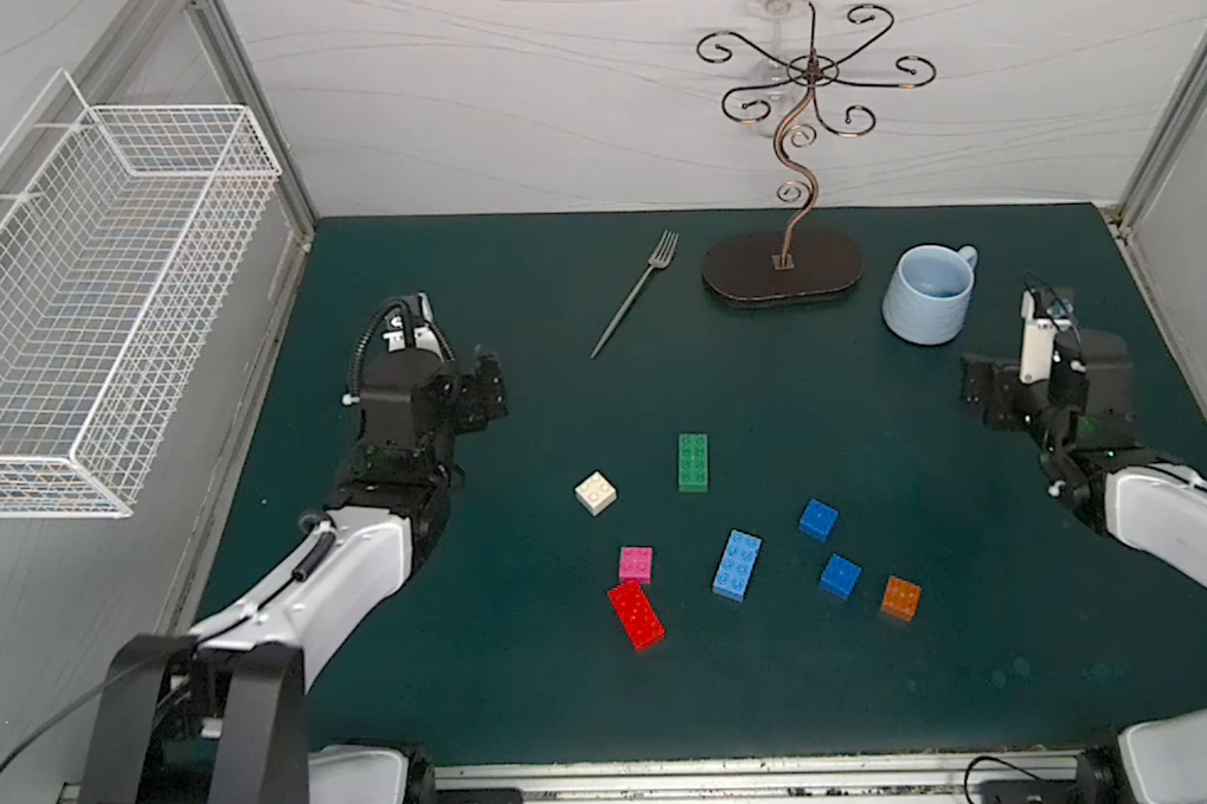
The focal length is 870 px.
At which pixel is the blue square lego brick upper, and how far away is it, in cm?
(819, 519), 92.7 cm
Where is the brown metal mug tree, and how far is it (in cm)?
(764, 267), 116.8 cm
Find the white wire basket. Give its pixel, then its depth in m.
(33, 361), 0.688 m
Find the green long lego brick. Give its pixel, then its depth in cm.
(692, 448), 99.2 cm
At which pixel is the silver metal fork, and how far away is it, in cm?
(665, 250), 119.3 cm
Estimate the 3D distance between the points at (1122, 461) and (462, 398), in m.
0.568
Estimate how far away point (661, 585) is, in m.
0.904
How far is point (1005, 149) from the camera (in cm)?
118.4
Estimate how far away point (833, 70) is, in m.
0.941
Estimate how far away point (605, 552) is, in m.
0.916
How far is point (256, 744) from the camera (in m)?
0.424
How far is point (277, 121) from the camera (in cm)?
112.9
